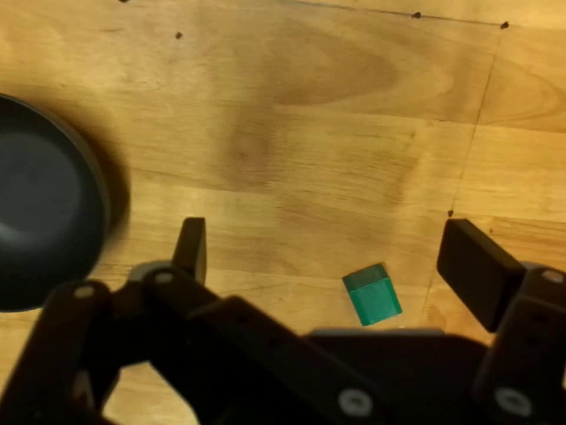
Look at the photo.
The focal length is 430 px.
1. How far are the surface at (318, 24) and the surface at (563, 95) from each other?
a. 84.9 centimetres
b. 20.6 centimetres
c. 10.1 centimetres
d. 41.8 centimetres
b. 20.6 centimetres
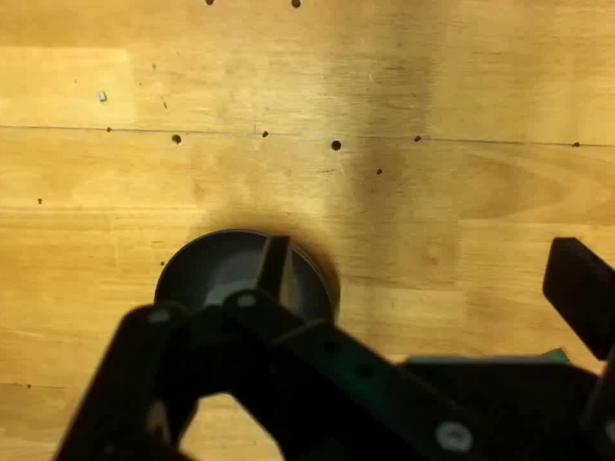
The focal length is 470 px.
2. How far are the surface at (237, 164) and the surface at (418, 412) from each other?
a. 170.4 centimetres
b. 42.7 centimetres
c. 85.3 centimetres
b. 42.7 centimetres
